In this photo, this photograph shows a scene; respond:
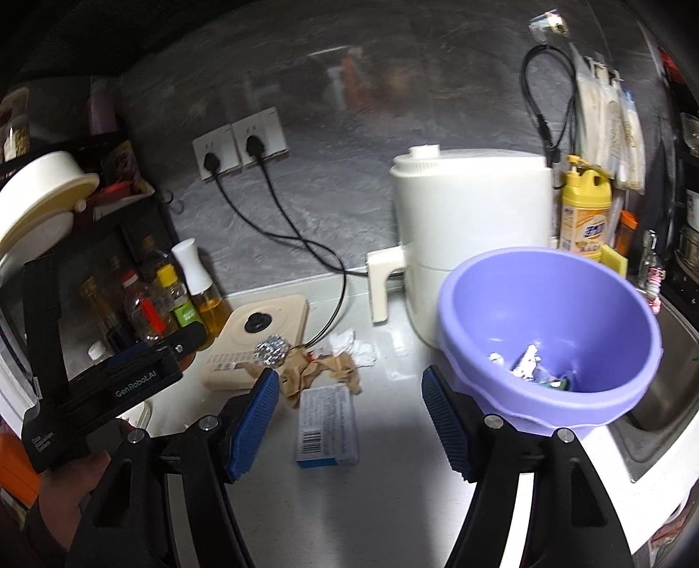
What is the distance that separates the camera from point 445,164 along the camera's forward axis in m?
0.23

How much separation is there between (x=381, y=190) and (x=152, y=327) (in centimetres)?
48.4

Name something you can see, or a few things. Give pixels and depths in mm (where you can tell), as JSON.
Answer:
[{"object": "purple bin", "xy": [551, 350], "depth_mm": 249}, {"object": "cream air fryer", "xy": [472, 227], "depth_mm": 248}, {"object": "crumpled foil ball", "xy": [272, 348], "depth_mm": 353}, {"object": "sink", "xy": [664, 376]}, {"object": "flat blue-and-white box", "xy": [329, 420], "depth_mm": 284}]

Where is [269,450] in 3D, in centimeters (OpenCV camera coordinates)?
(-9.8, 18.5, 28.3)

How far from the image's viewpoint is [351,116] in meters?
0.38

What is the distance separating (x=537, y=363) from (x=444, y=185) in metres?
0.22

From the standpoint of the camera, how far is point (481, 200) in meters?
0.23

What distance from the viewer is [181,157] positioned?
0.39m

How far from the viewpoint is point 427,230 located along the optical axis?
27.4 cm

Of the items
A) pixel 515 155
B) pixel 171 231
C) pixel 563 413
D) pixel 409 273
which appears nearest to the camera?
pixel 563 413

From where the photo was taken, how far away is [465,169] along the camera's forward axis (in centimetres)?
22.2

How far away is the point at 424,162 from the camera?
23.9 centimetres

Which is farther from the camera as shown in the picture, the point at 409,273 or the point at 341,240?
the point at 341,240

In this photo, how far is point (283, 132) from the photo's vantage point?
387 mm

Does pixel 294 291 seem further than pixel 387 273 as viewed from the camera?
Yes

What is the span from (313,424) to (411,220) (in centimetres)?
25.8

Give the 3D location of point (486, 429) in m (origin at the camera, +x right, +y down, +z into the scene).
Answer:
(0.042, 0.040, 0.068)

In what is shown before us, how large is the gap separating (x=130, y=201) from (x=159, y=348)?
400mm
